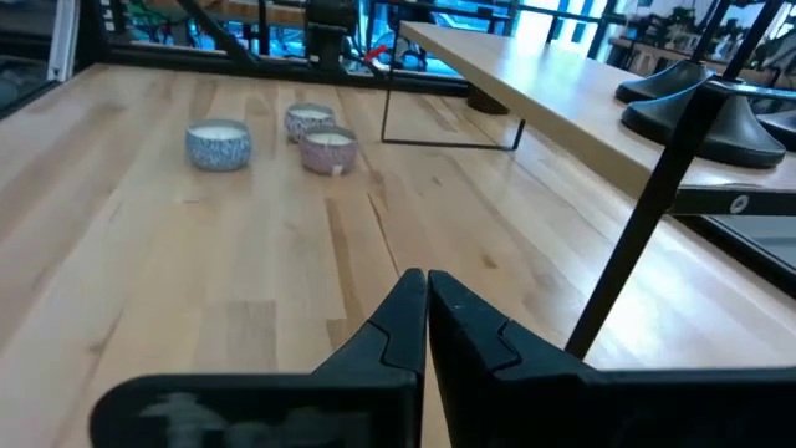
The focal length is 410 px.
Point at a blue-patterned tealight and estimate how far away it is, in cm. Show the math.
Pixel: (217, 137)
Endpoints: (187, 145), (250, 145)
Size in the image = 250 - 187 = 63 px
Actual size ~ 5.6 cm
Distance from the camera = focal length * actual size / size in the image = 410 * 5.6 / 63 = 36.4 cm
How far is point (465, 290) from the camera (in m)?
0.09
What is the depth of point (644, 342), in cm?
28.2
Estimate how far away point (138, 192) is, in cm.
34.2
